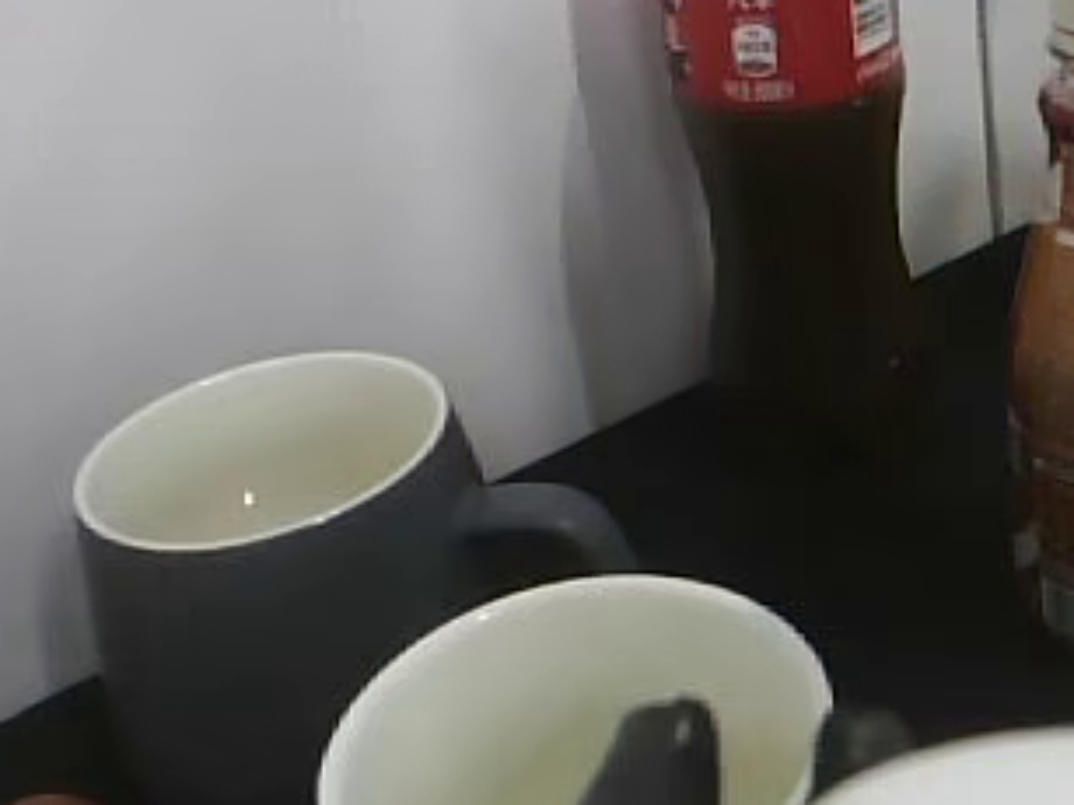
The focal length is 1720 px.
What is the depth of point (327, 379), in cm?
39.0
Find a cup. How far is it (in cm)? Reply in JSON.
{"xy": [358, 533], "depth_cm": 33.5}
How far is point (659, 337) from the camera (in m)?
0.51
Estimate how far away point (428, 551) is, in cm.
34.6
